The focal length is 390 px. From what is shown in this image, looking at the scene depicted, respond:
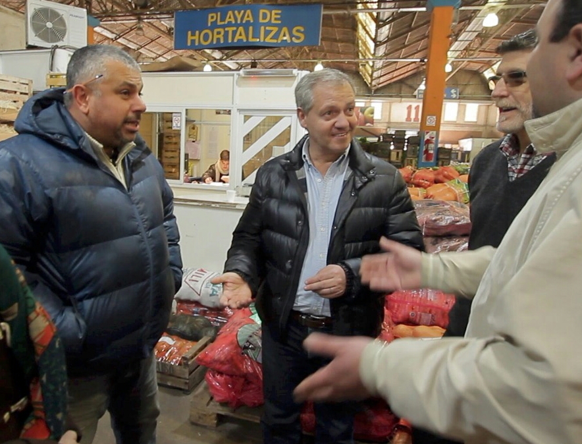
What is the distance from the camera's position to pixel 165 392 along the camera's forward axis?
2695 mm

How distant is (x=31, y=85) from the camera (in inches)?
169

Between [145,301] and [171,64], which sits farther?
[171,64]

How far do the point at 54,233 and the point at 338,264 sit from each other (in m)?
1.01

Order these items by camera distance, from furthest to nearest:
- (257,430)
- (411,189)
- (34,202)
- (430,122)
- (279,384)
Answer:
(430,122) → (411,189) → (257,430) → (279,384) → (34,202)

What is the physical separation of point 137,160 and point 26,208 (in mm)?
484

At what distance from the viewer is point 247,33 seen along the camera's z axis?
5547mm

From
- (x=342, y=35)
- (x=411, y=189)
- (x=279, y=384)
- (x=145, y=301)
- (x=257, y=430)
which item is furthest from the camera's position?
(x=342, y=35)

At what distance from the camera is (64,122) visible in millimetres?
1340

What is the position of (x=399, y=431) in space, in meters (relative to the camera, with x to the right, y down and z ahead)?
(0.57, 1.10, 2.06)

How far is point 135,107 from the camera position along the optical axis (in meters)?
1.52

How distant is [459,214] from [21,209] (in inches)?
106

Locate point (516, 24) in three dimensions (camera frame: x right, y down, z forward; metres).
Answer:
(6.11, -5.36, 10.64)

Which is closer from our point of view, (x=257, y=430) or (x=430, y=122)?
(x=257, y=430)

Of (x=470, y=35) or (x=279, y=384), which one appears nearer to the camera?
(x=279, y=384)

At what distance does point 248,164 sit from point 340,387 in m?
5.07

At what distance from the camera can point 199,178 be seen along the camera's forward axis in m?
7.42

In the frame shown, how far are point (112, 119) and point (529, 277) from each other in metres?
1.43

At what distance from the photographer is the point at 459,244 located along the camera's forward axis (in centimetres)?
283

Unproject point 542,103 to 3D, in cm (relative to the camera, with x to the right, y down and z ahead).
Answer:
(44, -21, 68)

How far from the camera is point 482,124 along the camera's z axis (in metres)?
18.3

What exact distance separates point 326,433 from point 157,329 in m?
0.90

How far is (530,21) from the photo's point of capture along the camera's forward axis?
10.4m
